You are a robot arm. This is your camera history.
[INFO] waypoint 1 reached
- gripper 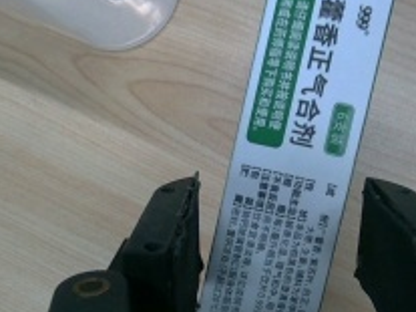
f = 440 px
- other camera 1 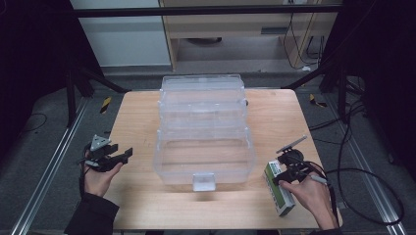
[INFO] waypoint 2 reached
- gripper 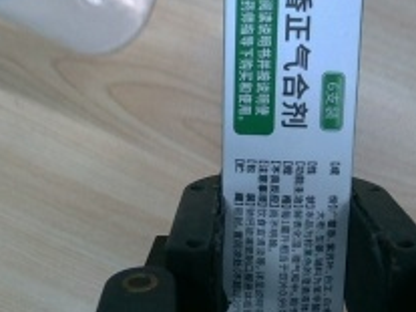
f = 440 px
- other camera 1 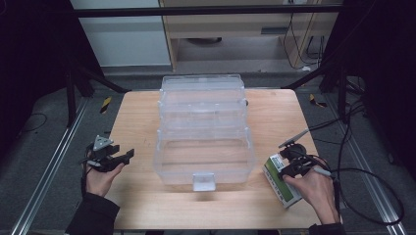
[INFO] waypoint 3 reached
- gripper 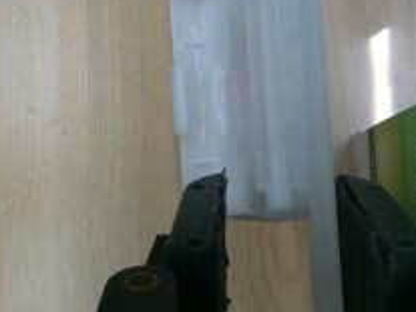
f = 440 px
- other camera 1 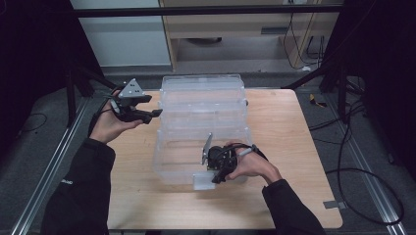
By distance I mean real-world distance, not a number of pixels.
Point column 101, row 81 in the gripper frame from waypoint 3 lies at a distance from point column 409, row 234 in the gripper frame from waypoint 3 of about 150 mm.
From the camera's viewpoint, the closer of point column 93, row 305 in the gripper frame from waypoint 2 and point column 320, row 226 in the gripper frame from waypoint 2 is point column 320, row 226 in the gripper frame from waypoint 2.
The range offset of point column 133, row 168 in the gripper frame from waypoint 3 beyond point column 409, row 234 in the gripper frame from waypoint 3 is 117 mm.
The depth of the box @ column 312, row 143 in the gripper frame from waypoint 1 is 98 mm.
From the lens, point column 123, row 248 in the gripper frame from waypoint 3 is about 184 mm away.
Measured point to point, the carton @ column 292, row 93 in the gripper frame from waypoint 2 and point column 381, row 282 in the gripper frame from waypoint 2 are 41 mm apart.
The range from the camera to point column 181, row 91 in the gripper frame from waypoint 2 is 208 mm.
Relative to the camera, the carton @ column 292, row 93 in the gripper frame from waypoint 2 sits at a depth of 90 mm.
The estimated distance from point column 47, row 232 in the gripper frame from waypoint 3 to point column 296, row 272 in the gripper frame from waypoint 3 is 106 mm.
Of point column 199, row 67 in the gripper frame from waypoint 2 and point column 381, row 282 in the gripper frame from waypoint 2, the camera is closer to point column 381, row 282 in the gripper frame from waypoint 2.
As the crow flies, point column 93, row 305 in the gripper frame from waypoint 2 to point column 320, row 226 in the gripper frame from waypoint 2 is 157 mm.
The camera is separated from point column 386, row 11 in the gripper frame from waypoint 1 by 95 mm.
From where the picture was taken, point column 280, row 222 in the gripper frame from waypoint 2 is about 92 mm away.
